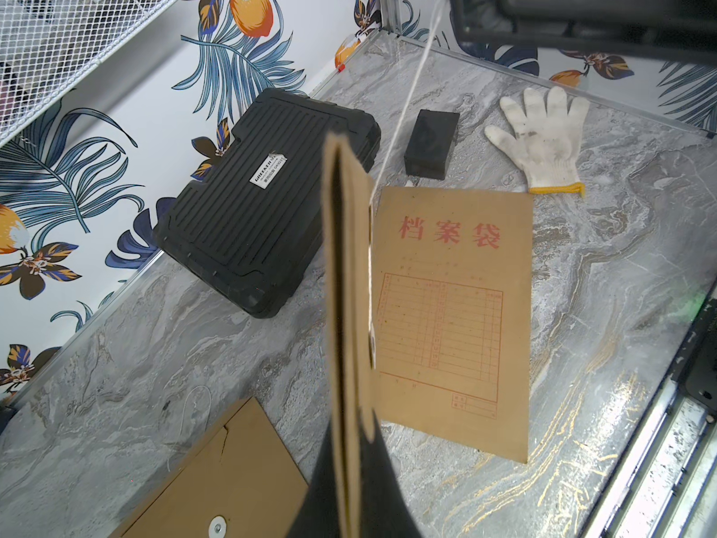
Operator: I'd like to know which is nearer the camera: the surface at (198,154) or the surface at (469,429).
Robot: the surface at (469,429)
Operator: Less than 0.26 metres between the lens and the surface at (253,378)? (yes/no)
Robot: no
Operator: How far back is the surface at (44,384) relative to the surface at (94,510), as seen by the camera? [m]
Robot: 0.097 metres
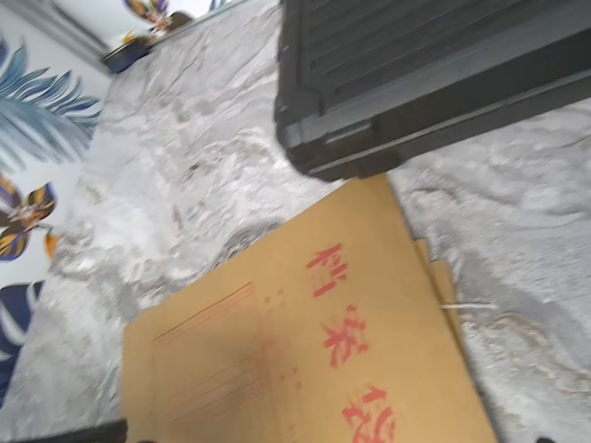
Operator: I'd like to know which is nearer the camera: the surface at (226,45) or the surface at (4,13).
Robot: the surface at (226,45)
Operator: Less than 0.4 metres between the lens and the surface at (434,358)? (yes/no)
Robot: yes
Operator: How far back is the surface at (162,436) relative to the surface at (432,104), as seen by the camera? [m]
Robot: 0.120 metres
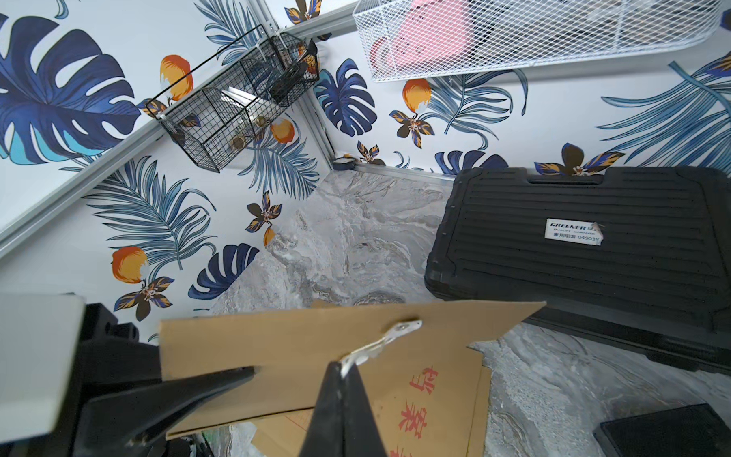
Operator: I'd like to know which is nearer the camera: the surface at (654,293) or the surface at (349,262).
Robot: the surface at (654,293)
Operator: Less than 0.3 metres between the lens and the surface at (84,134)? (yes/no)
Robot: no
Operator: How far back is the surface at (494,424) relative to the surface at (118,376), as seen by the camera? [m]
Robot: 0.264 metres
